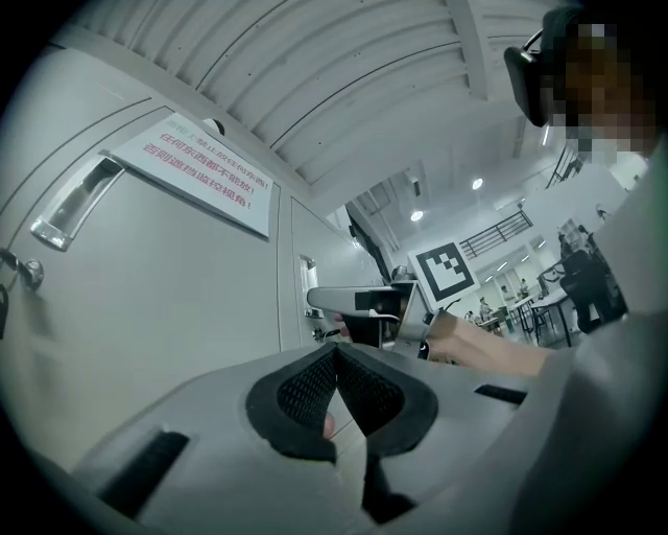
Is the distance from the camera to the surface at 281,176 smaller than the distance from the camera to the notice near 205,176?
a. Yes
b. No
b. No
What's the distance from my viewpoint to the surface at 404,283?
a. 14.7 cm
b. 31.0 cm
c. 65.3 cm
a. 14.7 cm
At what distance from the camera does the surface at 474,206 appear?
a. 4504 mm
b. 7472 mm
a. 4504 mm
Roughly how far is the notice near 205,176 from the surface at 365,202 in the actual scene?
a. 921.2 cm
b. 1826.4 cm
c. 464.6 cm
c. 464.6 cm
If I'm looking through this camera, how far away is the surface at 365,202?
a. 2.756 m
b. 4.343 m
b. 4.343 m
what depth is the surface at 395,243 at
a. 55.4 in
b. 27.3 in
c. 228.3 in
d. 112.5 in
c. 228.3 in
